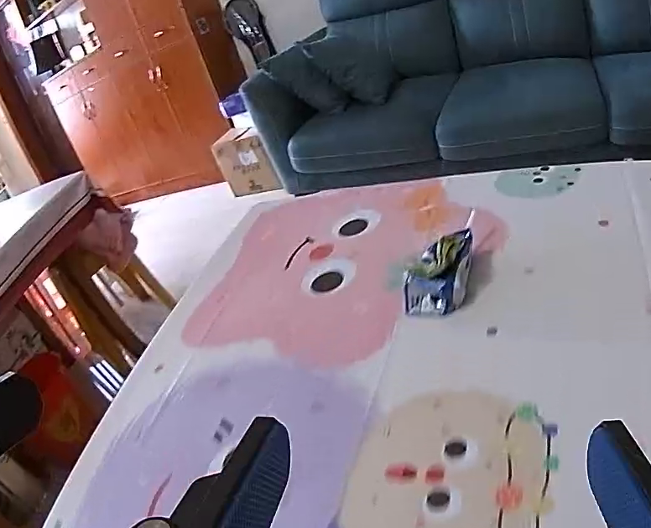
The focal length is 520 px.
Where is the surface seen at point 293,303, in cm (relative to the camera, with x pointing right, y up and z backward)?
(-4.6, -5.5, -72.3)

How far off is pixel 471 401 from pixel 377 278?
262 mm

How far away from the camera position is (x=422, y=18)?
2288 millimetres

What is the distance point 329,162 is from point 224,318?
1522 mm

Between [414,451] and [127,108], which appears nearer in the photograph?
[414,451]

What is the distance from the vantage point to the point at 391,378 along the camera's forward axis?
547 mm

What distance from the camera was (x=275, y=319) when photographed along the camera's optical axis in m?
0.708

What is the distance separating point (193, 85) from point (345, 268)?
9.070ft

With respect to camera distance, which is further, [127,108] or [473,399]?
[127,108]

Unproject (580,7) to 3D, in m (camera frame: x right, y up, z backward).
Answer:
(1.117, 1.234, -1.973)

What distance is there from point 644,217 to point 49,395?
195.4 cm

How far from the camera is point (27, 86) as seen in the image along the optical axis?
12.387 ft

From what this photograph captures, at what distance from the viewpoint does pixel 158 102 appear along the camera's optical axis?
10.721ft

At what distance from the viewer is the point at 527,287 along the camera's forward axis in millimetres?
585

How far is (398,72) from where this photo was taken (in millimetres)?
2431

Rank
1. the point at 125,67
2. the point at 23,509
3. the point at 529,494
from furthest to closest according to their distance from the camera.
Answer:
1. the point at 125,67
2. the point at 23,509
3. the point at 529,494

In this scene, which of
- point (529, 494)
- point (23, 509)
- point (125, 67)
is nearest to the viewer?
point (529, 494)

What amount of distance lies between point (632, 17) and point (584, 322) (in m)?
2.118

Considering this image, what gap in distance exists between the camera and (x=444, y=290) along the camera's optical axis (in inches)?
23.50

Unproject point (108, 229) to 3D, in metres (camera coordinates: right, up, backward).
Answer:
(-0.852, 0.142, -1.884)

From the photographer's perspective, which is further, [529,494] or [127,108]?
[127,108]

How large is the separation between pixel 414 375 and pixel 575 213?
13.96 inches

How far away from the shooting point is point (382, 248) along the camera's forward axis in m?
0.762
